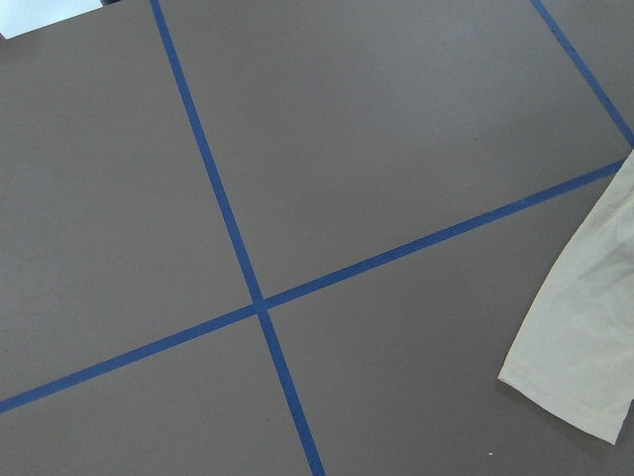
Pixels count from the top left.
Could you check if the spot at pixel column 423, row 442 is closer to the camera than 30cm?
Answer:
No
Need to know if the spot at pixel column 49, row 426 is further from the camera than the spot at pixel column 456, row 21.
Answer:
No
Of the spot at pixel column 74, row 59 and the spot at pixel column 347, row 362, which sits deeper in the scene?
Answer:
The spot at pixel column 74, row 59
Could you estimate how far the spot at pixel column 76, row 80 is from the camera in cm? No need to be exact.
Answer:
51cm
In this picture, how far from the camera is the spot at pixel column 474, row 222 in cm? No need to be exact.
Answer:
44cm
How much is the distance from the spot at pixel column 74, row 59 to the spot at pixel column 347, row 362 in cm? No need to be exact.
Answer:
45cm
